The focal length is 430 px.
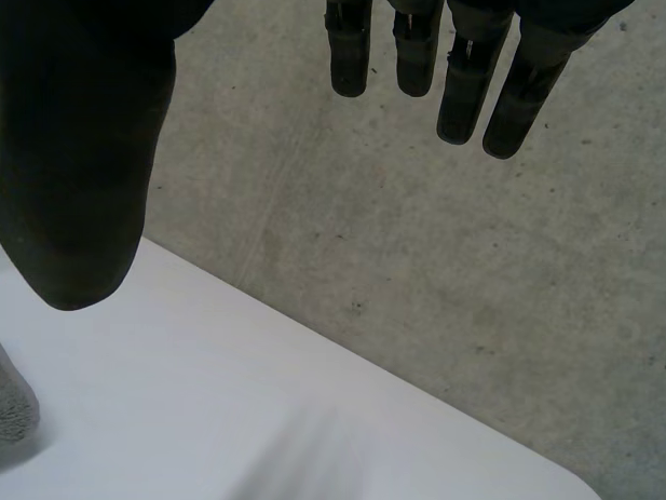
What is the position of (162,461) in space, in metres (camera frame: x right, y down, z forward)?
(-0.150, 0.186, 0.372)

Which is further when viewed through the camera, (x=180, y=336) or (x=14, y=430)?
(x=180, y=336)

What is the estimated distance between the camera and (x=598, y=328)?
0.62 m

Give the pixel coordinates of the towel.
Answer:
[9,405]

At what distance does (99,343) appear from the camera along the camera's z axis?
0.47 m

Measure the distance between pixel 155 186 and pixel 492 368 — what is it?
0.66m

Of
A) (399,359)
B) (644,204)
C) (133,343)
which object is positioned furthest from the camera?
(399,359)

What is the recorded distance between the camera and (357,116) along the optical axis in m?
0.67

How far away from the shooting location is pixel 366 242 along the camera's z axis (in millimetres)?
690

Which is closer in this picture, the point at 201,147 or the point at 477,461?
the point at 477,461

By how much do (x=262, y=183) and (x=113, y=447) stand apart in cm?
46.4

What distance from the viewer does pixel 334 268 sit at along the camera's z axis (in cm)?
71.0

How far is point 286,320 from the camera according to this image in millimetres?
726

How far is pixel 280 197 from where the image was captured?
2.360 feet

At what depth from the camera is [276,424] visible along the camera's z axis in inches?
18.76

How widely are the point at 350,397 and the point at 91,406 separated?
32.4 centimetres

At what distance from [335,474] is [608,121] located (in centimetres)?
57.3

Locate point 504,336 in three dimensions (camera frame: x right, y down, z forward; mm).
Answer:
(263, 133, 653)
